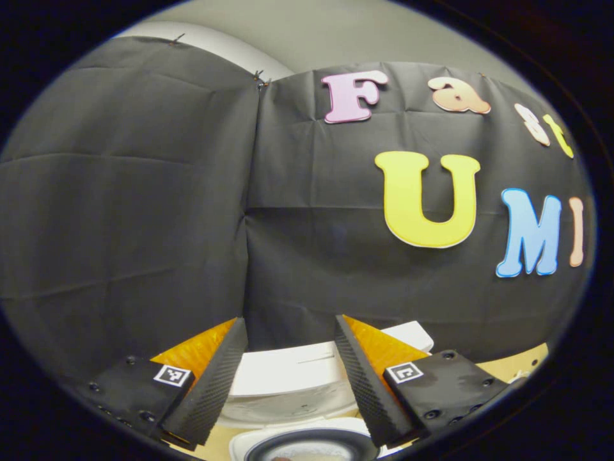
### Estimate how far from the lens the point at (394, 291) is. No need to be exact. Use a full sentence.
Along the camera's viewing axis, the point at (394, 291) is 0.59 meters out.

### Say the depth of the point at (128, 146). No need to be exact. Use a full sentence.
From the look of it, the point at (128, 146) is 0.39 meters from the camera.

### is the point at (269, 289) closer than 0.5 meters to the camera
nope

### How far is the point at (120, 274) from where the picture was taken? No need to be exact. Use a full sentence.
In this image, the depth of the point at (120, 274) is roughly 0.40 meters.

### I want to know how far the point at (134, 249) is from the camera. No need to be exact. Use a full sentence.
The camera sees the point at (134, 249) at a depth of 0.45 meters.

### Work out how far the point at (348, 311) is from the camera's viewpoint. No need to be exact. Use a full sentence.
The distance between the lens and the point at (348, 311) is 0.65 meters.

